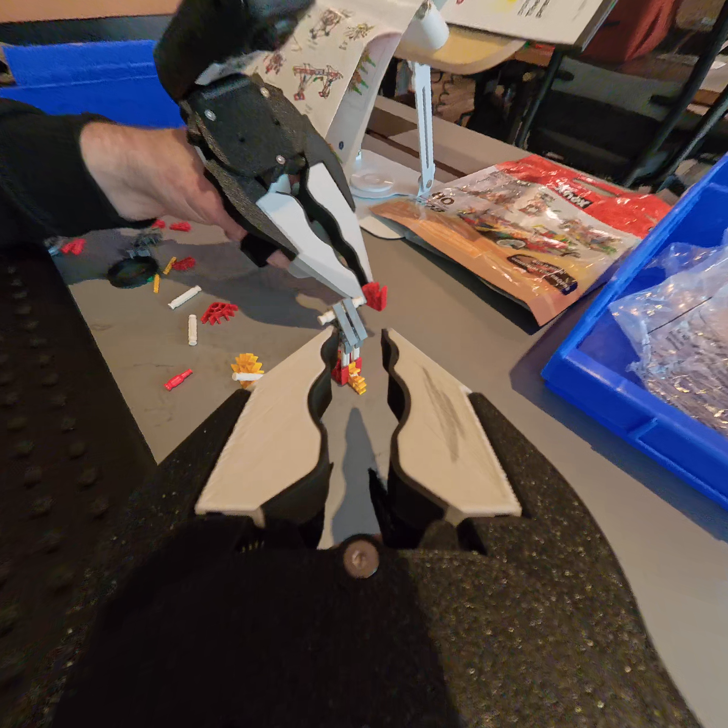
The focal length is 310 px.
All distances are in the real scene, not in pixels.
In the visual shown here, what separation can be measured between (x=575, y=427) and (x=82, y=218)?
1.392ft

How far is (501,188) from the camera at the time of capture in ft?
1.44

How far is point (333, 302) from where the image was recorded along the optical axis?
29.8cm

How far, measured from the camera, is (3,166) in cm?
21.8

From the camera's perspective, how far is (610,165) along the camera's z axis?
3.501 ft

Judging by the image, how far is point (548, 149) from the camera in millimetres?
1210

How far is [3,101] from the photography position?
8.53 inches

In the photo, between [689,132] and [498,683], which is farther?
[689,132]

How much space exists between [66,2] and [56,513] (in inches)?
35.49

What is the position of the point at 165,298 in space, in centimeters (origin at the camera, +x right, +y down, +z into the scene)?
(-19.1, -6.2, 29.3)

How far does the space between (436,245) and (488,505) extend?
1.015 feet

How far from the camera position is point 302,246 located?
211 mm

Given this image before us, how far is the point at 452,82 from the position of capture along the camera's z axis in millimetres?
1645

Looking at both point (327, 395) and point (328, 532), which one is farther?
point (328, 532)

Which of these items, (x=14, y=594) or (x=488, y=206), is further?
(x=488, y=206)

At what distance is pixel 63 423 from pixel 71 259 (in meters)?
0.23

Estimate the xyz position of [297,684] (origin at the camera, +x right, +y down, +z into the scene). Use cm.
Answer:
(-0.9, 4.1, 3.9)
